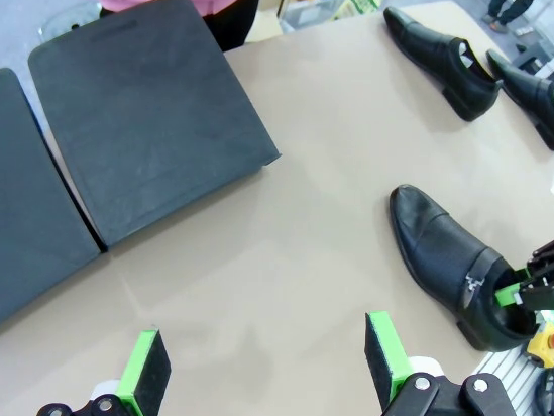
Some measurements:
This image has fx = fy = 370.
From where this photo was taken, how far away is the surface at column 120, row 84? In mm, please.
It's roughly 358 mm from the lens.

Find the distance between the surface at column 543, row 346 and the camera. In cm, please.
It's about 56.7 cm away.

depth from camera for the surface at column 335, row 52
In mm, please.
It's about 581 mm away.

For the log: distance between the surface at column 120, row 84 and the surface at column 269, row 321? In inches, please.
I get 12.3 in.

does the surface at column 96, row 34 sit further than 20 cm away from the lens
yep

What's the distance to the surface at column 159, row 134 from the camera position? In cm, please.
Estimated at 36.8 cm.

